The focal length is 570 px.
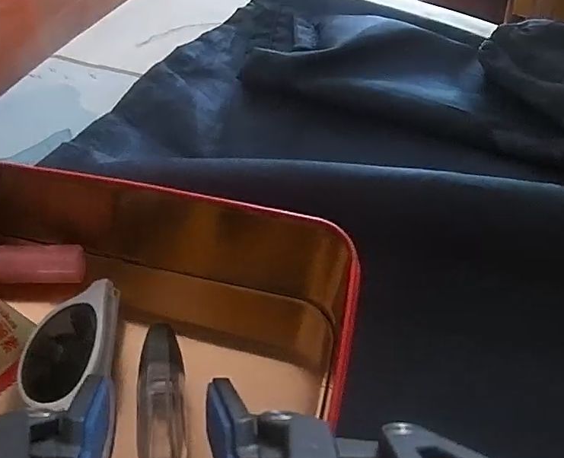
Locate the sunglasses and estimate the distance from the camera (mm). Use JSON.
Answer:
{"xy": [66, 347], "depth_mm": 196}

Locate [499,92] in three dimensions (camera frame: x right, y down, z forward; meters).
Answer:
(0.147, -0.090, 0.351)

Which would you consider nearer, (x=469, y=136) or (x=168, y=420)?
(x=168, y=420)

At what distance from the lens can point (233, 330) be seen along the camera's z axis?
22.9cm

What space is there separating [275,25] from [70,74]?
0.144 m

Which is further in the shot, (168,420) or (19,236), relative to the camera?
(19,236)

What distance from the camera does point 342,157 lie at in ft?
1.006

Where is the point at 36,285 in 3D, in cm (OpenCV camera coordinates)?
(-10.6, 2.4, 22.9)

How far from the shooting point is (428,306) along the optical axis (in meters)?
0.244

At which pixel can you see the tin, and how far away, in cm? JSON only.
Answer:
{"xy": [134, 187], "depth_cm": 20.0}

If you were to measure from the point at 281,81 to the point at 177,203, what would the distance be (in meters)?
0.149

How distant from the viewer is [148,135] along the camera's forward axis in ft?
1.014

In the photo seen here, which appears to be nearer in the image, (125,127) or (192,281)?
(192,281)

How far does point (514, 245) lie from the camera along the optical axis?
0.790ft

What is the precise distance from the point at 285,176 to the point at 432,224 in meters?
0.067

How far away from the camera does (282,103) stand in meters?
0.330

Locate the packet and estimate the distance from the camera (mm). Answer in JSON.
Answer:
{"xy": [3, 347], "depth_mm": 198}

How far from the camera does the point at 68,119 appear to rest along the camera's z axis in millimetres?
315

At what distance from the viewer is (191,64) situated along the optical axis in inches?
13.69

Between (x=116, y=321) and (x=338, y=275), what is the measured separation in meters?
0.085
